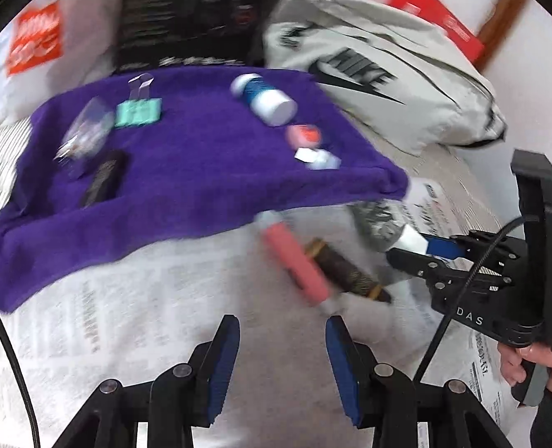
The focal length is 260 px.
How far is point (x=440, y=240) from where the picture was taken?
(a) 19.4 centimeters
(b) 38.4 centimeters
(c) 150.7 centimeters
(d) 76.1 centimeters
a
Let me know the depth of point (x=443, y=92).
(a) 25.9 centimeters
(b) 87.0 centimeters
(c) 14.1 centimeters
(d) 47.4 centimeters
a
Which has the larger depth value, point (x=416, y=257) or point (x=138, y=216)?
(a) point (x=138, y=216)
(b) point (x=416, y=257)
b
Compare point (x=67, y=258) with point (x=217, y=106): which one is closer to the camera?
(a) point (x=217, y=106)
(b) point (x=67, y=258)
b
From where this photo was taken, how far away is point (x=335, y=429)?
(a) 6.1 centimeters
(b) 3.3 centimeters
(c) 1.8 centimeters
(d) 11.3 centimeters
d
